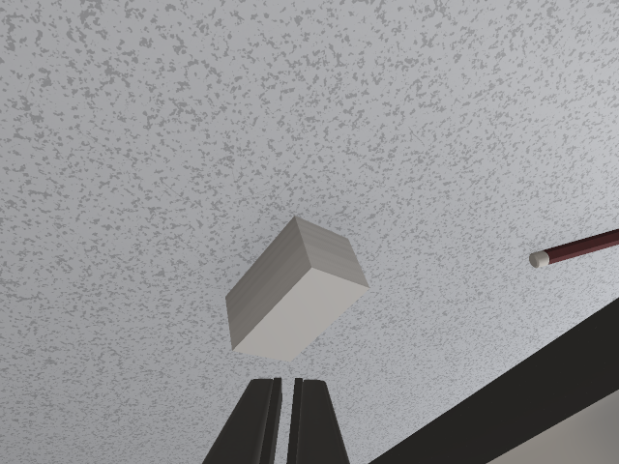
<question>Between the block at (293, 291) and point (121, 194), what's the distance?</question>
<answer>9.1 centimetres</answer>
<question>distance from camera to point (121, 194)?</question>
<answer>19.6 centimetres</answer>
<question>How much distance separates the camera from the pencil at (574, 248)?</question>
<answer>30.3 centimetres</answer>
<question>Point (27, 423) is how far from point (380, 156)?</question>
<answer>30.2 centimetres</answer>
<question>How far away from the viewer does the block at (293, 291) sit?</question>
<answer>21.2 centimetres</answer>
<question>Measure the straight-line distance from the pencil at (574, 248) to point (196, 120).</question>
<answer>26.9 centimetres</answer>
